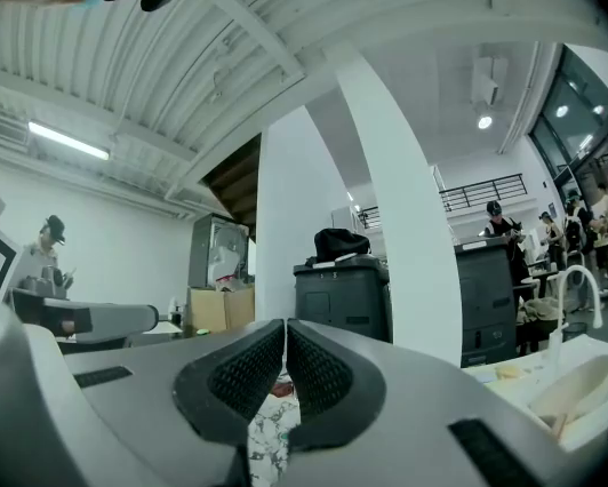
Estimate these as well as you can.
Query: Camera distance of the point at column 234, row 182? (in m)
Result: Around 2.290 m
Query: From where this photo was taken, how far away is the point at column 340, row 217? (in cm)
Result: Around 231.0 cm
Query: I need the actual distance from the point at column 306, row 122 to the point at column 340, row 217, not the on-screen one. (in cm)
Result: Around 164.6 cm
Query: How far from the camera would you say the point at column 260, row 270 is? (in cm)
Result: Around 113.7 cm
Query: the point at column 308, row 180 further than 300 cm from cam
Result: No
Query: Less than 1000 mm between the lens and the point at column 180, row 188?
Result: No
